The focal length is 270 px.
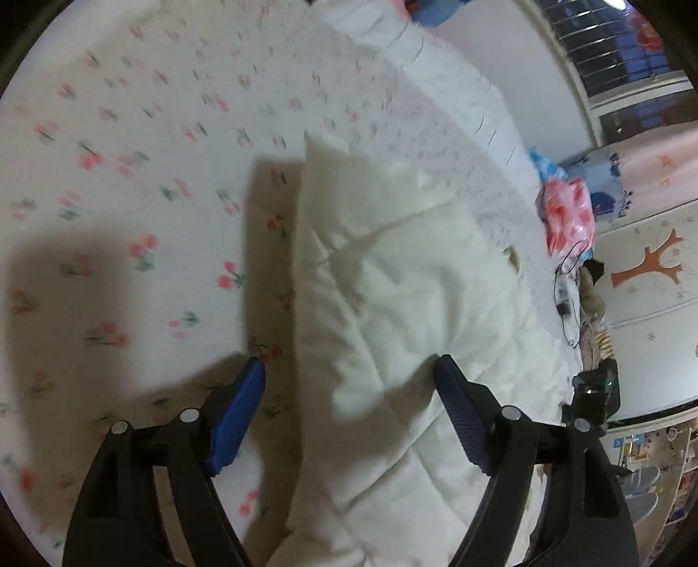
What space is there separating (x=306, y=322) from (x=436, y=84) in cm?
55.8

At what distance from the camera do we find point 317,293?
112 mm

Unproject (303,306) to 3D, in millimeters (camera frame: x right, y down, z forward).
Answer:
(-20, 6, 114)

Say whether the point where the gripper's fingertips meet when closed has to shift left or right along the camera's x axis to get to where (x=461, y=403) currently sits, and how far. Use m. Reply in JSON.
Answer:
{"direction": "right", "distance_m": 0.042}

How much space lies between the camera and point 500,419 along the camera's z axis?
69 mm

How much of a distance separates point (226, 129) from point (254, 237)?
7.3cm

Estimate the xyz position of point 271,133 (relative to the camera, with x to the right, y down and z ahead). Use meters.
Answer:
(-0.050, -0.102, 0.144)

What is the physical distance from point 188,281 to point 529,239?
0.649 metres

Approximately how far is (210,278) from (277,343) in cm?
4.3

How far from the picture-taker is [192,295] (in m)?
0.101

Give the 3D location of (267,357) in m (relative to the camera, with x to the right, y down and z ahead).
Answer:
(-0.038, 0.030, 0.117)

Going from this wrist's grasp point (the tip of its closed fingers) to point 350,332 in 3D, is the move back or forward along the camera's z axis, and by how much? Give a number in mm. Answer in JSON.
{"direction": "back", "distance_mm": 23}

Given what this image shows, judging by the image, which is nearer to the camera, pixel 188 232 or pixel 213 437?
pixel 213 437

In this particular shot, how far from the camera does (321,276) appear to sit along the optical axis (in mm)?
114

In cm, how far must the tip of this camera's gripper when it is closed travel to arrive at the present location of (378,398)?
2.9

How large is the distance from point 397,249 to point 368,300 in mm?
27

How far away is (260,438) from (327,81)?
0.939 ft

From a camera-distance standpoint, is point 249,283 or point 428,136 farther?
point 428,136

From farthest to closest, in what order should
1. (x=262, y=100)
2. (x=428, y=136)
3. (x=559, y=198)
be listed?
(x=559, y=198)
(x=428, y=136)
(x=262, y=100)

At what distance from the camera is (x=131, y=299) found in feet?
0.266

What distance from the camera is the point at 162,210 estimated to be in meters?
0.095

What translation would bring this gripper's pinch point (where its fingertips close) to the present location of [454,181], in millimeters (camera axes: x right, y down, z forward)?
(140, -186, 192)

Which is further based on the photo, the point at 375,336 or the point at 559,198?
the point at 559,198

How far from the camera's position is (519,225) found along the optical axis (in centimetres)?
48.7

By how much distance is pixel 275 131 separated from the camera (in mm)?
147

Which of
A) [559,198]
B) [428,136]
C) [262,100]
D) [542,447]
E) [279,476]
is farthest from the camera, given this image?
[559,198]

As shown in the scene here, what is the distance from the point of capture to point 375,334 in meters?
0.110
